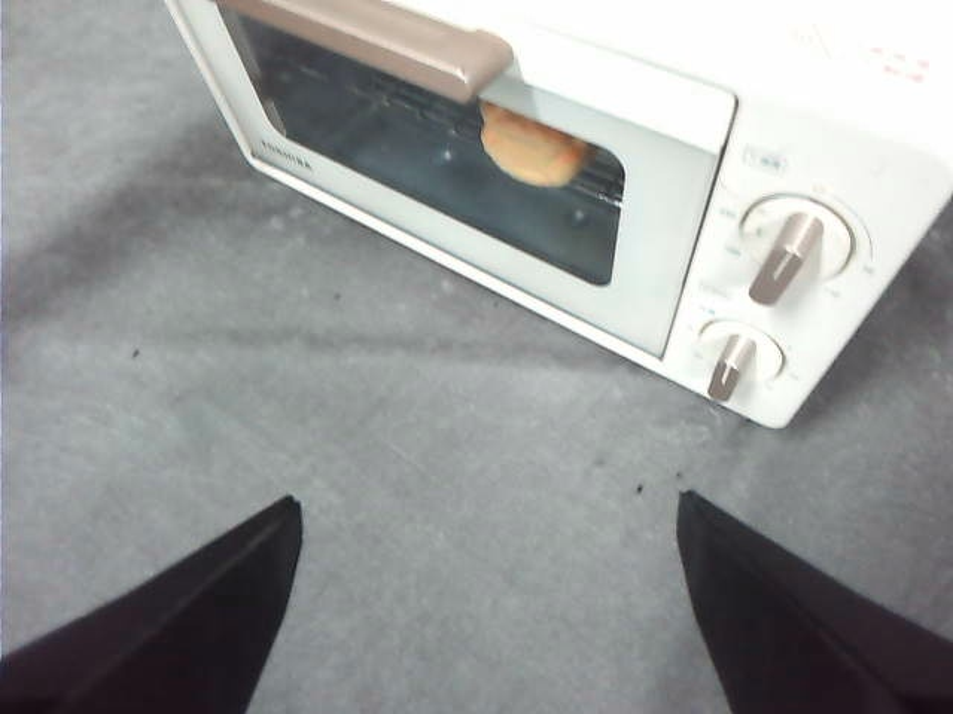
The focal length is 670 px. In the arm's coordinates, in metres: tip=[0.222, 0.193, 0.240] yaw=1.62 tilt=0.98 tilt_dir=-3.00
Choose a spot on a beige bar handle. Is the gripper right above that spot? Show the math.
Beige bar handle: at (448, 60)
Going straight down, the gripper lands at: (547, 696)
Gap right in the image ≈ -0.017 m
Gap up in the image ≈ 0.166 m
Image right, in the arm's axes = (cos(yaw), sin(yaw)) = (cos(1.62), sin(1.62)) = (-0.049, 0.999)
Image up, in the arm's axes = (-sin(yaw), cos(yaw)) = (-0.999, -0.049)
Move = gap right × image right + gap up × image up = -0.017 × (-0.049, 0.999) + 0.166 × (-0.999, -0.049) = (-0.165, -0.025) m
Target = tip + move = (0.222, 0.193) + (-0.165, -0.025) = (0.057, 0.168) m
Distance to move = √((-0.165)² + (-0.025)²) = 0.167 m
Lined up (within 0.02 m)? 0.167 ≥ 0.02, so no
